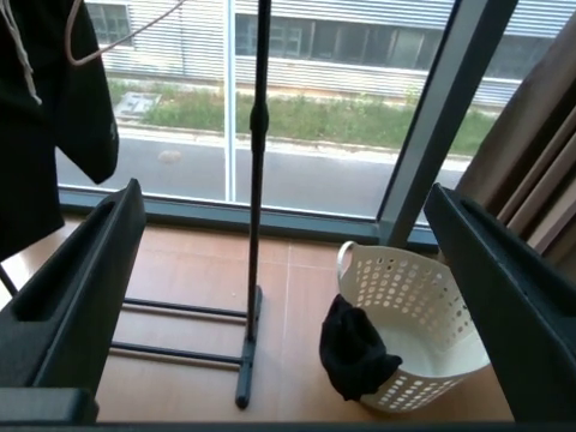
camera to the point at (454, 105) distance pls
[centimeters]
~106.2 centimeters
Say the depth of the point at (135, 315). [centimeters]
~123.8 centimeters
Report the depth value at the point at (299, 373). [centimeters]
~117.6 centimeters
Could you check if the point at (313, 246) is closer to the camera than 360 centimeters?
yes
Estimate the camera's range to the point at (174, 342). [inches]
~46.9 inches
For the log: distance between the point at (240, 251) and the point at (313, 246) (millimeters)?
~287 millimeters
